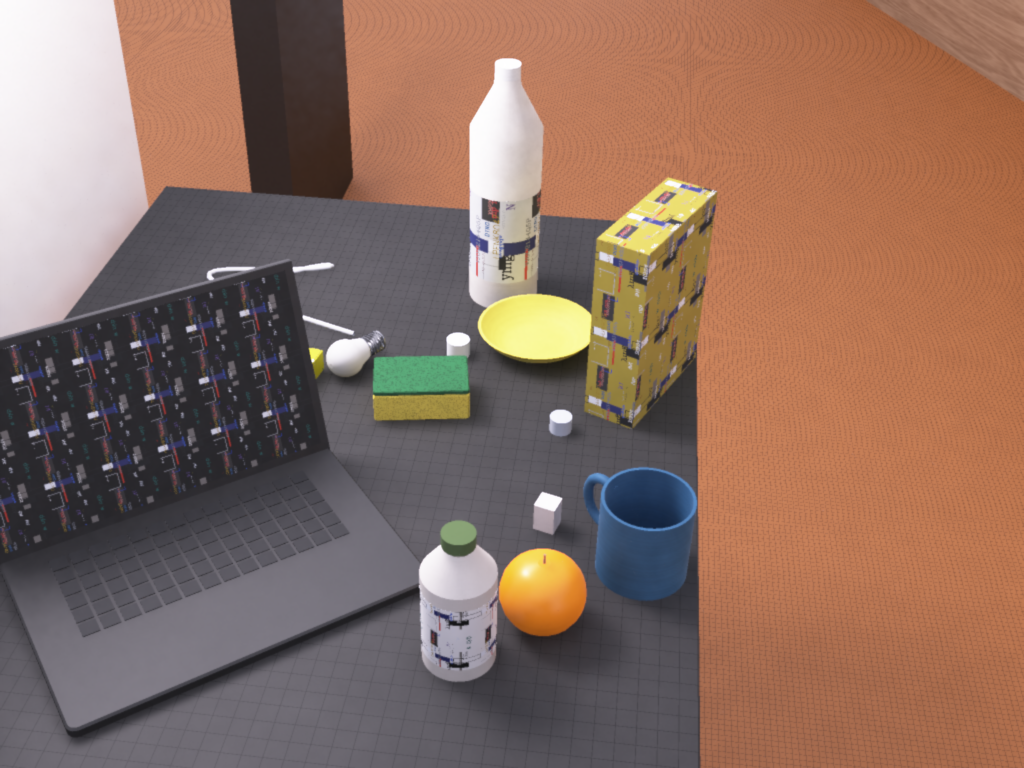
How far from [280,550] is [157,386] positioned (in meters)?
0.201

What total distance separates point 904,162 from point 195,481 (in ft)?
10.632

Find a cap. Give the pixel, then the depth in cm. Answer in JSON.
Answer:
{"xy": [560, 423], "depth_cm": 134.5}

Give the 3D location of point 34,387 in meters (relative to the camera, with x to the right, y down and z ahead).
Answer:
(-0.443, 0.003, 1.132)

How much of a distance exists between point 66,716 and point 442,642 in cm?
31.8

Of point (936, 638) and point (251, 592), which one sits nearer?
point (251, 592)

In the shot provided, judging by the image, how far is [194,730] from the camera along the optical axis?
3.355 feet

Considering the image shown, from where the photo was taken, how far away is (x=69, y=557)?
3.830 ft

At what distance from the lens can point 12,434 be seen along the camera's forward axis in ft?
3.716

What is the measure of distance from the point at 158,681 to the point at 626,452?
547 millimetres

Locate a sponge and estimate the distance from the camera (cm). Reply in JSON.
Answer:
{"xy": [421, 388], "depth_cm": 135.3}

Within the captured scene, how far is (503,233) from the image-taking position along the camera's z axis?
4.916 feet

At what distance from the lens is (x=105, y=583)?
1.141 meters

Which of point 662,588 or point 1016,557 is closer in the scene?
point 662,588

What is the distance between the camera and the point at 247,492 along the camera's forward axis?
4.094ft

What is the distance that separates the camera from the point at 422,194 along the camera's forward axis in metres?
3.684

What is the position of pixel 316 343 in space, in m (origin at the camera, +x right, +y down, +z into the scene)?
(-0.239, -0.050, 1.493)

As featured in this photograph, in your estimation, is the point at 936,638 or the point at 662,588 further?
the point at 936,638

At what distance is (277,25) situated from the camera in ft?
9.323
